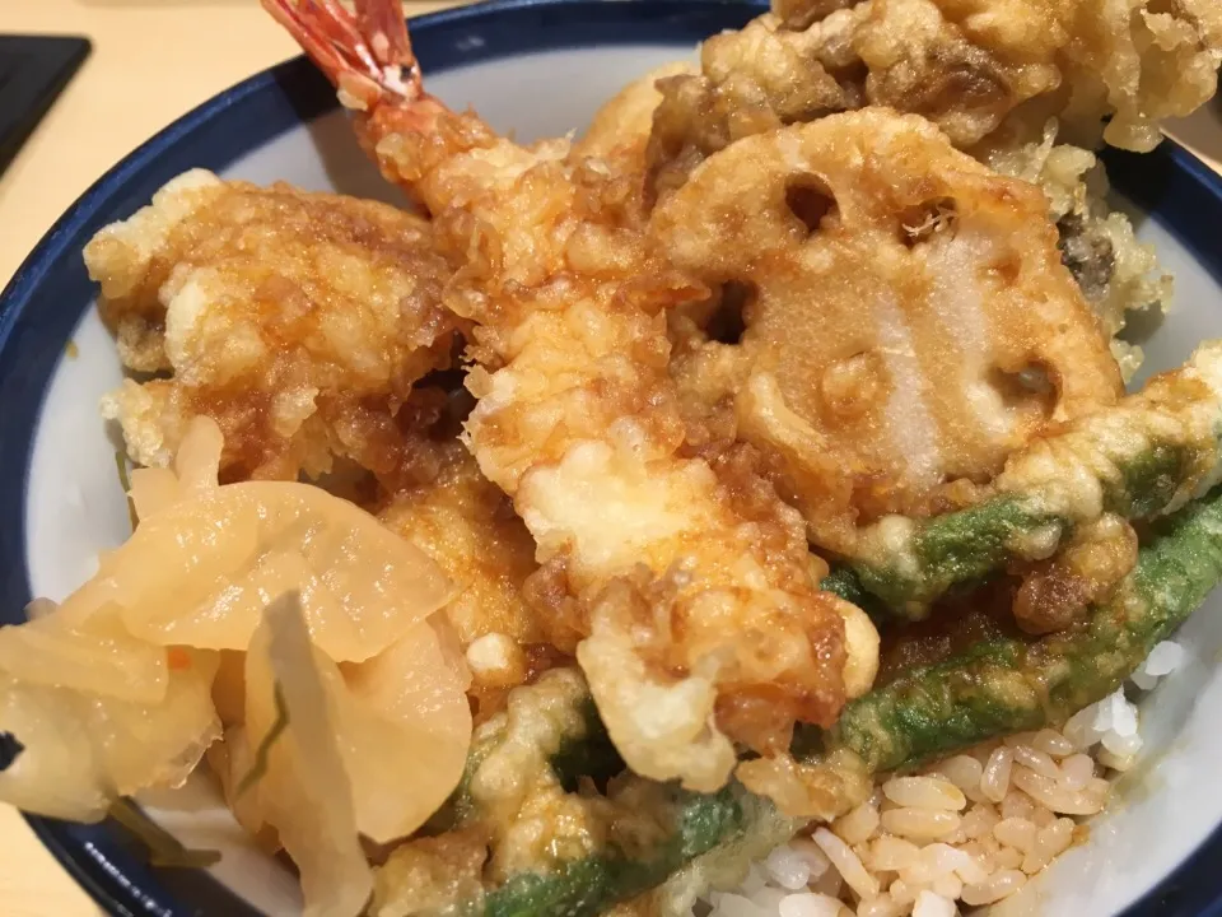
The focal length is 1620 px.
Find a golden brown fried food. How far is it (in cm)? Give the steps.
Position in the image: (882, 311)
Edges: (699, 170), (1035, 433)
Size in pixels = √((1035 − 699)² + (433 − 170)²) = 427 px
Real size ≈ 5.6 cm
Distance = focal length × real size / size in pixels = 1620 × 5.6 / 427 = 21.2 cm
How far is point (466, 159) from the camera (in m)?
0.23
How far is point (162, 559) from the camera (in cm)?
18.8
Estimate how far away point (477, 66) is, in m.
0.27
